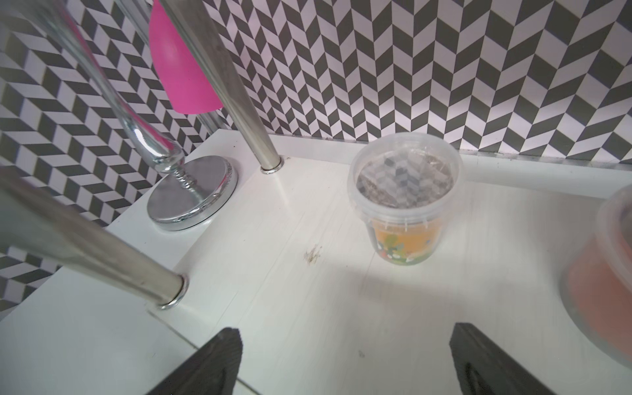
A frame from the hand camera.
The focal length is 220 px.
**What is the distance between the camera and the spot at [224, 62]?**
202 mm

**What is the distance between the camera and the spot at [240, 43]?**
368 mm

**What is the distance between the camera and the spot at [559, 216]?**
162 mm

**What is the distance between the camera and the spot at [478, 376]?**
72 mm

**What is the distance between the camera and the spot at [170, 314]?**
181 mm

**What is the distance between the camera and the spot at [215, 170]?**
383 mm

